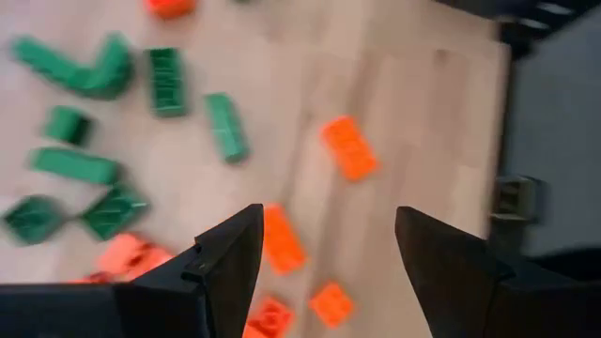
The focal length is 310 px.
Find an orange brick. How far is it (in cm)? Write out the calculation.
Position in the image: (345, 141)
Edge pixels: (333, 120), (364, 175)
Span in pixels = √((364 - 333)² + (175 - 120)²) = 63 px
Real span ≈ 6.7 cm
Depth = focal length × real span / span in pixels = 310 × 6.7 / 63 = 33.0 cm
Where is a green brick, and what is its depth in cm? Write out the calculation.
Position in the image: (61, 161)
Edge pixels: (72, 177), (78, 152)
Span in pixels = √((78 - 72)² + (177 - 152)²) = 26 px
Real span ≈ 2.2 cm
Depth = focal length × real span / span in pixels = 310 × 2.2 / 26 = 26.2 cm
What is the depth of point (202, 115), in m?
0.321
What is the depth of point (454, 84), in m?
0.376
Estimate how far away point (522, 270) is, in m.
0.062
